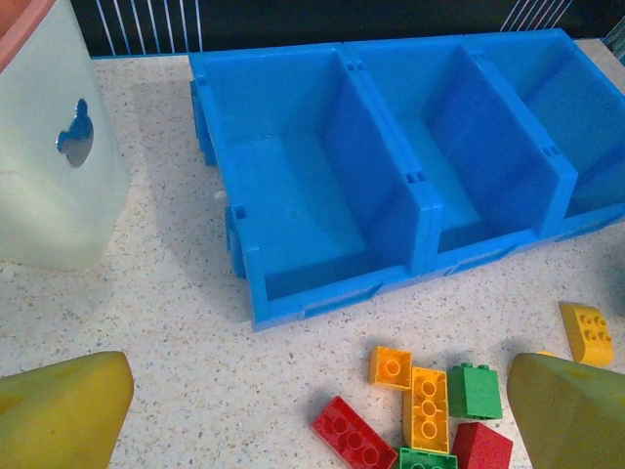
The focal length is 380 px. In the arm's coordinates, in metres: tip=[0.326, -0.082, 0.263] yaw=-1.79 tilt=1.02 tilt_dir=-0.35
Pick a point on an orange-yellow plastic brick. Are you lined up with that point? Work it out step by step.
Orange-yellow plastic brick: at (426, 410)
Going straight down, the gripper lands at: (258, 430)
Offset right in the image: about 0.140 m
Offset up in the image: about 0.017 m
Image right, in the arm's axes = (cos(yaw), sin(yaw)) = (cos(-1.79), sin(-1.79)) = (-0.217, -0.976)
Image up, in the arm's axes = (-sin(yaw), cos(yaw)) = (0.976, -0.217)
Move = offset right * image right + offset up * image up = 0.140 * (-0.217, -0.976) + 0.017 * (0.976, -0.217) = (-0.014, -0.140) m
Goal = tip + move = (0.326, -0.082) + (-0.014, -0.140) = (0.312, -0.222) m
Length of the move = sqrt((-0.014)^2 + (-0.140)^2) = 0.141 m
Lined up (within 0.02 m)? 0.141 >= 0.02, so no
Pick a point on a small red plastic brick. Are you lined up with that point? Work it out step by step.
Small red plastic brick: at (480, 448)
Going straight down, the gripper lands at: (258, 430)
Offset right in the image: about 0.175 m
Offset up in the image: about -0.012 m
Image right, in the arm's axes = (cos(yaw), sin(yaw)) = (cos(-1.79), sin(-1.79)) = (-0.217, -0.976)
Image up, in the arm's axes = (-sin(yaw), cos(yaw)) = (0.976, -0.217)
Move = offset right * image right + offset up * image up = 0.175 * (-0.217, -0.976) + (-0.012) * (0.976, -0.217) = (-0.050, -0.168) m
Goal = tip + move = (0.326, -0.082) + (-0.050, -0.168) = (0.276, -0.250) m
Length of the move = sqrt((-0.050)^2 + (-0.168)^2) = 0.175 m
Lined up (within 0.02 m)? 0.175 >= 0.02, so no
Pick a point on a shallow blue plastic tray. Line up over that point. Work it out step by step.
Shallow blue plastic tray: at (387, 165)
Going straight down, the gripper lands at: (258, 430)
Offset right in the image: about 0.089 m
Offset up in the image: about 0.202 m
Image right, in the arm's axes = (cos(yaw), sin(yaw)) = (cos(-1.79), sin(-1.79)) = (-0.217, -0.976)
Image up, in the arm's axes = (-sin(yaw), cos(yaw)) = (0.976, -0.217)
Move = offset right * image right + offset up * image up = 0.089 * (-0.217, -0.976) + 0.202 * (0.976, -0.217) = (0.178, -0.131) m
Goal = tip + move = (0.326, -0.082) + (0.178, -0.131) = (0.504, -0.213) m
Length of the move = sqrt(0.178^2 + (-0.131)^2) = 0.221 m
Lined up to begin with (within 0.02 m)? 0.221 >= 0.02, so no
